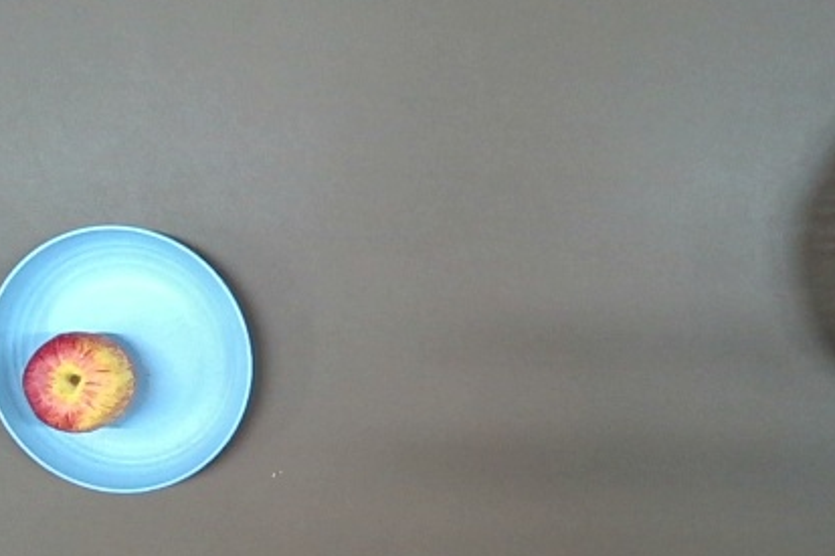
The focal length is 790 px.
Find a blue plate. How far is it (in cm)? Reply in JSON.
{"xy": [130, 284], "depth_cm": 58.2}
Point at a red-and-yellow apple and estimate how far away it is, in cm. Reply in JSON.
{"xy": [79, 379], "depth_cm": 54.1}
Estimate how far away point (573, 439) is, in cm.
60.6
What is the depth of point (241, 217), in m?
0.578
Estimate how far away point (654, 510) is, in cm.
61.6
